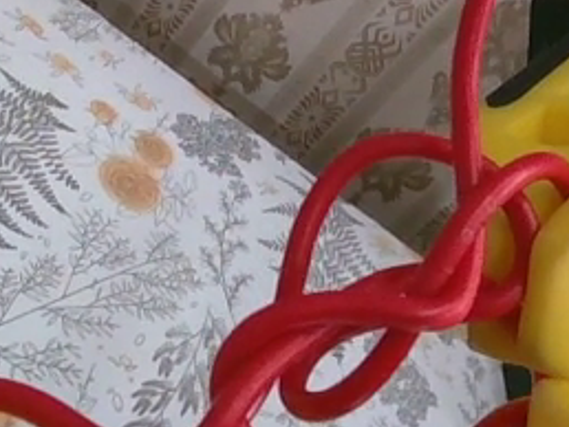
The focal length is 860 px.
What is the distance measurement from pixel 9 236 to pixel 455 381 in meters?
0.31

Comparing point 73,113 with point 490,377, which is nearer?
point 73,113

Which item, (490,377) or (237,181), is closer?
(237,181)

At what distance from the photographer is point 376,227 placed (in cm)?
64.2

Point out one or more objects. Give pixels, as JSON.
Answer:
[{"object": "knot", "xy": [342, 342]}]

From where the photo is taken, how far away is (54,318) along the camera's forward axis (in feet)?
1.35

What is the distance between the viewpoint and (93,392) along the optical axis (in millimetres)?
401

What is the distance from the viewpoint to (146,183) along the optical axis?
0.51 m

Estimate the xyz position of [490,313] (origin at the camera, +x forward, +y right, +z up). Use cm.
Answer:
(9.3, 2.2, -1.0)

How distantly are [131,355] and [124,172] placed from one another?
12.5 cm

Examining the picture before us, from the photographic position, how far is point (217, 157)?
0.58 meters

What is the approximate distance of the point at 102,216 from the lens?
474 mm

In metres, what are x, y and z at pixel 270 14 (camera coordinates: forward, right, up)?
(0.631, -0.011, 0.149)

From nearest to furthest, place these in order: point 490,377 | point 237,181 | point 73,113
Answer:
point 73,113
point 237,181
point 490,377

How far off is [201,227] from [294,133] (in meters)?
0.19

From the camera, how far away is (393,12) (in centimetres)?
60.8

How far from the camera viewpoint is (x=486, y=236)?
9.6 centimetres
